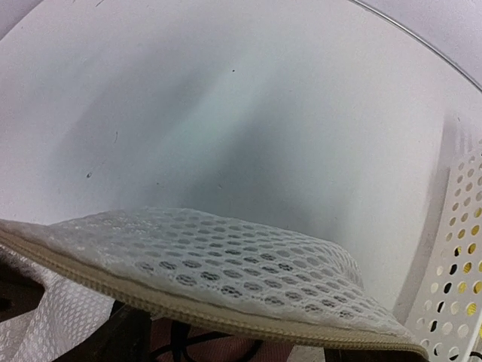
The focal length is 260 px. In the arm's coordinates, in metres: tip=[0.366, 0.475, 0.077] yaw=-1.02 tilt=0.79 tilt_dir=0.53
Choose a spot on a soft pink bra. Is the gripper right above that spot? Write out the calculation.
Soft pink bra: at (226, 343)
Where the gripper would land: (234, 293)
Gap right in the image ≈ -0.005 m
Gap up in the image ≈ -0.035 m
Image right, in the arm's axes = (cos(yaw), sin(yaw)) = (cos(-1.02), sin(-1.02)) = (0.523, -0.852)
Image up, in the arm's axes = (-sin(yaw), cos(yaw)) = (0.852, 0.523)
Move = gap right * image right + gap up * image up = -0.005 * (0.523, -0.852) + (-0.035) * (0.852, 0.523) = (-0.032, -0.014) m
Goal = tip + move = (0.366, 0.475) + (-0.032, -0.014) = (0.334, 0.461) m
Distance to move = sqrt((-0.032)^2 + (-0.014)^2) = 0.035 m
Lined up (within 0.02 m)? 0.035 >= 0.02, so no
